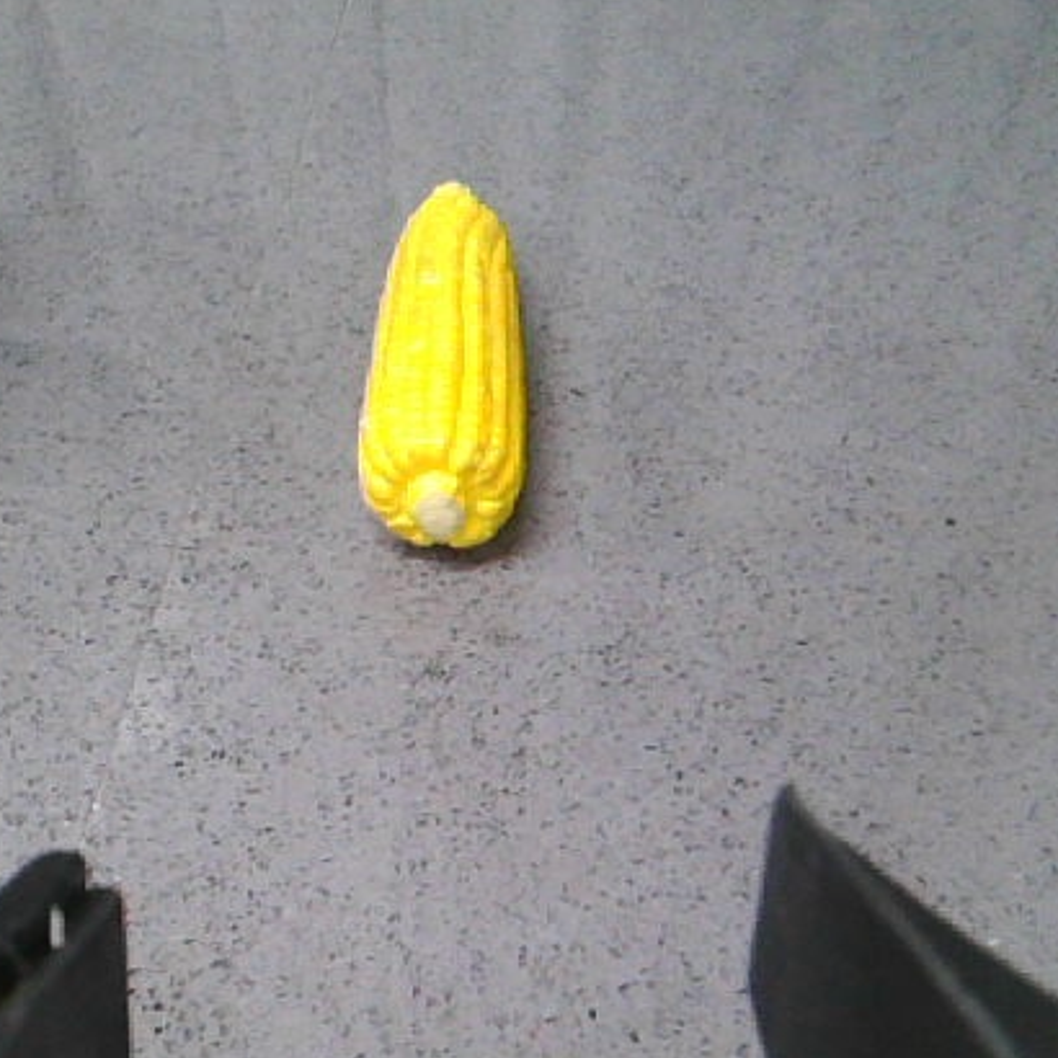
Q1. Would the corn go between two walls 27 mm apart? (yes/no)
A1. No

